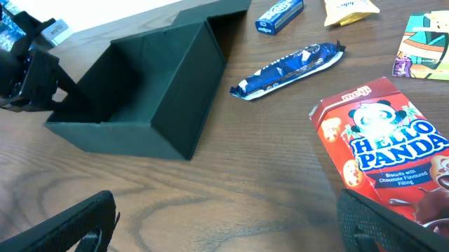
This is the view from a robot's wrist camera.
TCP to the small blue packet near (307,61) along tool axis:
0.212 metres.
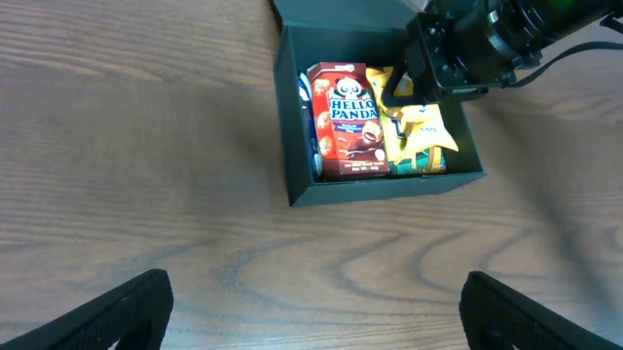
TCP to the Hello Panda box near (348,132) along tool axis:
0.262 metres.
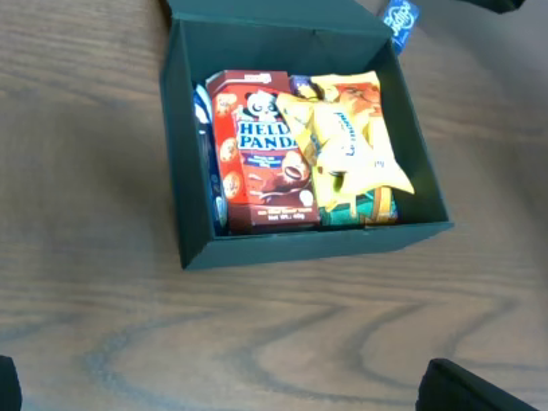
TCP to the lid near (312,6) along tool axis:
0.377 metres.
